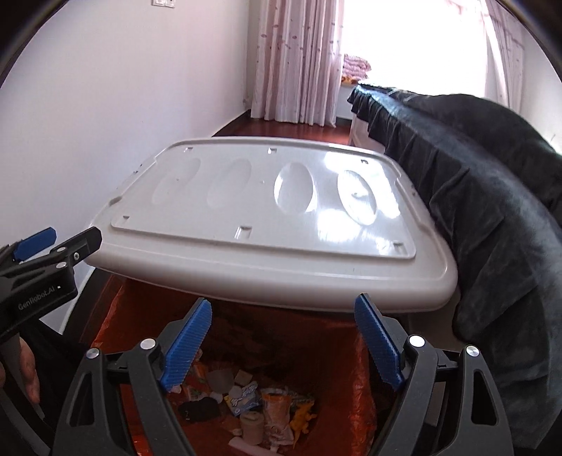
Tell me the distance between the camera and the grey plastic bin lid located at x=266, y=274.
Its depth is about 23.7cm.
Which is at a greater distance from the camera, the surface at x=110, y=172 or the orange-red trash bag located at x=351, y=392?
The surface at x=110, y=172 is farther.
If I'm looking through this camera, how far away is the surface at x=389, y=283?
About 23.4cm from the camera.
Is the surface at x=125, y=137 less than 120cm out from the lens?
Yes.
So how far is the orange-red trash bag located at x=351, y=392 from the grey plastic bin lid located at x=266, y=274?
Approximately 17.3cm.
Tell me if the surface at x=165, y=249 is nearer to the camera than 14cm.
No.
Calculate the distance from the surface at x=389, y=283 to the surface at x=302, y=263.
It comes to 11.0cm.
